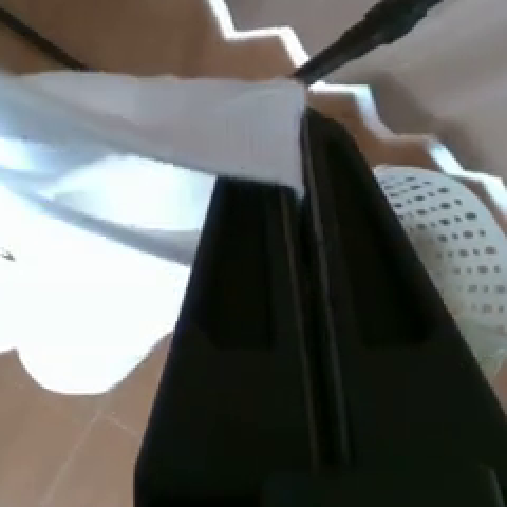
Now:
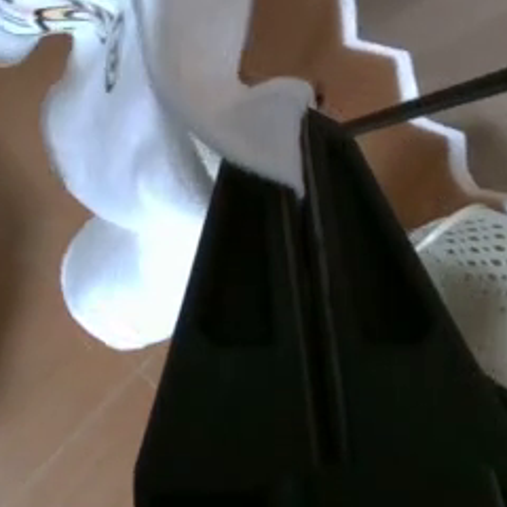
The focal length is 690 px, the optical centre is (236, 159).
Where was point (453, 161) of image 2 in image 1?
[364, 114]
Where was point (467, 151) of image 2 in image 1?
[375, 101]
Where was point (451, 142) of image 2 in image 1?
[358, 97]
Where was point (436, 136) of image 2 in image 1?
[342, 95]
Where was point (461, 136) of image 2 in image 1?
[365, 89]
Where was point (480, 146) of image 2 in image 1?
[383, 95]
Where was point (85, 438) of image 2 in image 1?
[60, 496]
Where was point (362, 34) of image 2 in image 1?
[239, 22]
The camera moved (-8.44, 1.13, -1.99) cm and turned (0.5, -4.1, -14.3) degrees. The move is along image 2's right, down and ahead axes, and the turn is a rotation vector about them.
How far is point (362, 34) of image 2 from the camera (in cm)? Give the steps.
Match in image 1: (239, 22)
Lens distortion: small
With the camera's turn undone = (239, 22) rotated by (-0.5, 4.1, 14.3) degrees = (321, 39)
Disparity in x = 321 − 362 = -41 px
Pixels from centre = 321 − 236 = 85 px
Depth = (focal length × move right − pixels from centre × move ahead) / disparity = (690 × (-8.44) − 85 × (-1.99)) / (-41) = (-5823.6 − (-169.15)) / (-41) = -5654.45 / (-41) = 137.9 cm
